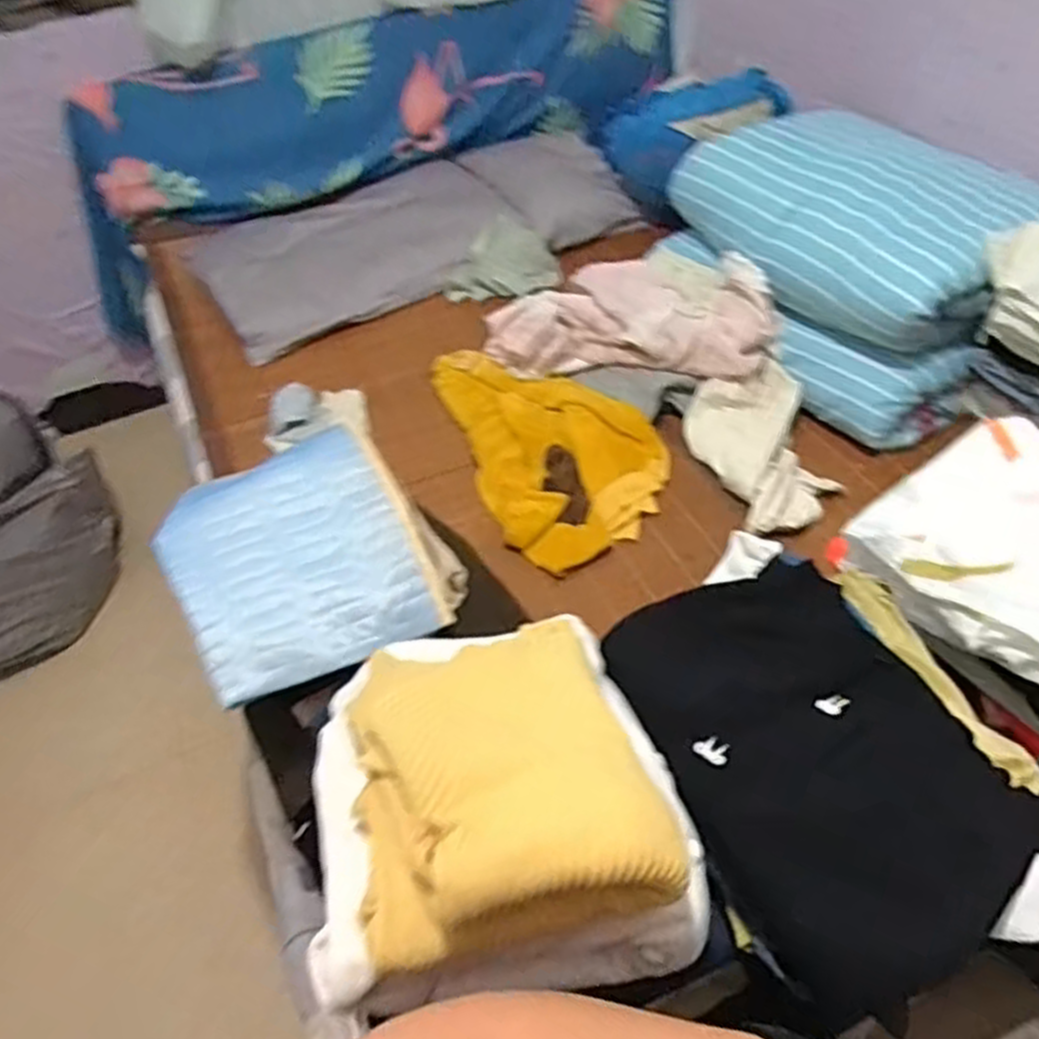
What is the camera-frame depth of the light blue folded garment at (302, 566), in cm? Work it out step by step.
Edges: (183, 617), (415, 516)
Real size across the view ≈ 25.4 cm
Apparent size = sqrt((415 - 183)^2 + (617 - 516)^2) = 253 px
Focal length ≈ 790 px
Depth = focal length * real size / apparent size = 790 * 25.4 / 253 = 79.3 cm
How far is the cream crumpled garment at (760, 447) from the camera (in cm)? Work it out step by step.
Edges: (722, 379), (789, 533)
Real size across the view ≈ 27.0 cm
Apparent size = sqrt((789 - 722)^2 + (533 - 379)^2) = 168 px
Depth = focal length * real size / apparent size = 790 * 27.0 / 168 = 127.0 cm
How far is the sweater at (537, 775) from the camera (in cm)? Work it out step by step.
Edges: (361, 915), (683, 830)
Real size across the view ≈ 23.2 cm
Apparent size = sqrt((683 - 361)^2 + (915 - 830)^2) = 333 px
Depth = focal length * real size / apparent size = 790 * 23.2 / 333 = 55.0 cm
